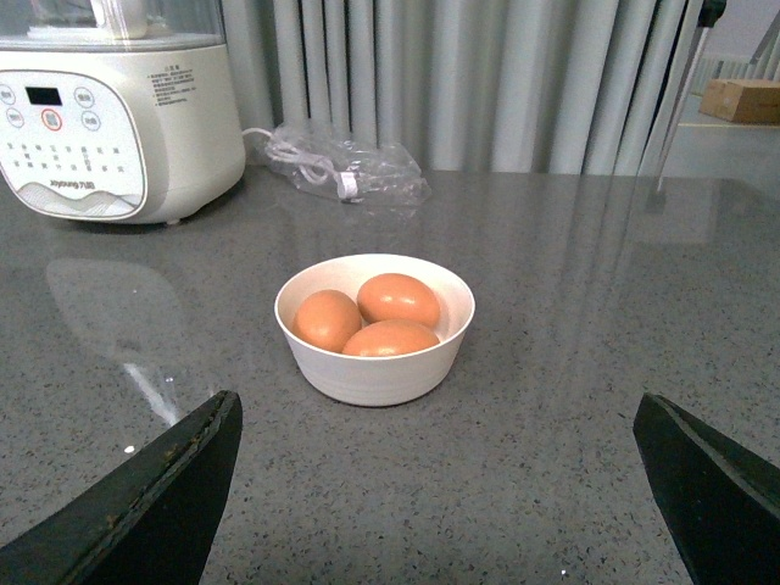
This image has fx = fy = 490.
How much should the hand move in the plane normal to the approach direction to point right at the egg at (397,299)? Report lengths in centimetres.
It's 0.4 cm left and 8.5 cm down in the gripper's frame.
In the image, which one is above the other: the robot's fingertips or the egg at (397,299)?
The egg at (397,299) appears above the robot's fingertips in the image.
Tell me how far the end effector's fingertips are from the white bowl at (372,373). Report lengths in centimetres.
The gap is 15.2 cm.
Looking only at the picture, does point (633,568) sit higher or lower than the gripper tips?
Point (633,568) is lower in the picture.
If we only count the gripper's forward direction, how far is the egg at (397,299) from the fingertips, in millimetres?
191 mm in the pointing direction.
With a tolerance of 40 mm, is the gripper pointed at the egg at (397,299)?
no
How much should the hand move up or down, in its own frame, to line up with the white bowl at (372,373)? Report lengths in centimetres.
Go 8.9 cm down.
